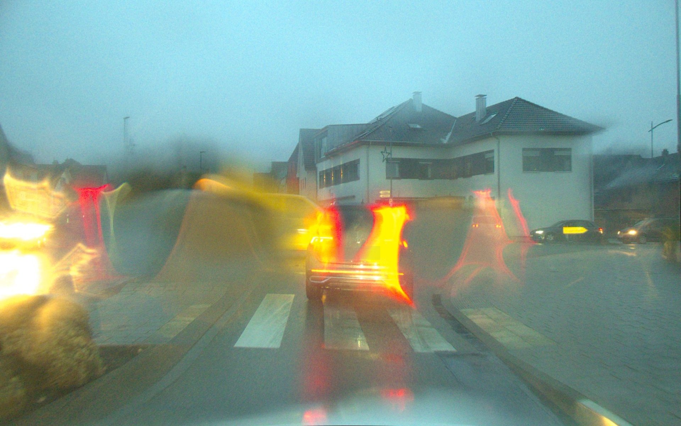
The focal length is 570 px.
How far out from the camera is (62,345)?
4.38 meters

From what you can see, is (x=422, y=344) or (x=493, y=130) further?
(x=493, y=130)

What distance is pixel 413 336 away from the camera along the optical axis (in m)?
7.10

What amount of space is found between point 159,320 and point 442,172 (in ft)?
144

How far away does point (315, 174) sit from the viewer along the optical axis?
219ft

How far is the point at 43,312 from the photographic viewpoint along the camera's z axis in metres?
5.05

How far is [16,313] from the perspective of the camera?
195 inches

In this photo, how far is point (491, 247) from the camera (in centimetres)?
2720

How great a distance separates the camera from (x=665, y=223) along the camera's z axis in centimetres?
1651

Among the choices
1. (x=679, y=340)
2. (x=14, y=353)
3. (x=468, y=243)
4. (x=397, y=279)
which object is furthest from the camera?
(x=468, y=243)

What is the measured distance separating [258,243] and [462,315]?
9.99 meters

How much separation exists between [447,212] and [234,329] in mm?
36805

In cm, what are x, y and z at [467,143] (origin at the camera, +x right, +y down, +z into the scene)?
(996, -514, 4688)

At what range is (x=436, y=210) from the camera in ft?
142

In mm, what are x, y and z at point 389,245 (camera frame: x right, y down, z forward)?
(678, 535, 8886)

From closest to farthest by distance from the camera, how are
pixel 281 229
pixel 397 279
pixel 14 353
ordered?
pixel 14 353 < pixel 397 279 < pixel 281 229

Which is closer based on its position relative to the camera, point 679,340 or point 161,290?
point 679,340

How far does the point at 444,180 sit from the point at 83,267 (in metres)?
38.5

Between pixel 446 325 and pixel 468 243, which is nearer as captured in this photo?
pixel 446 325

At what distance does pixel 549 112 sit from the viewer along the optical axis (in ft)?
145

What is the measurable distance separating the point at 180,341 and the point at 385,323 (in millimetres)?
3066

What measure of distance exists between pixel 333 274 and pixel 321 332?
34.1 inches

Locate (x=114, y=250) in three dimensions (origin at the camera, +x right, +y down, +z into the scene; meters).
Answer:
(-8.69, 1.47, 21.45)
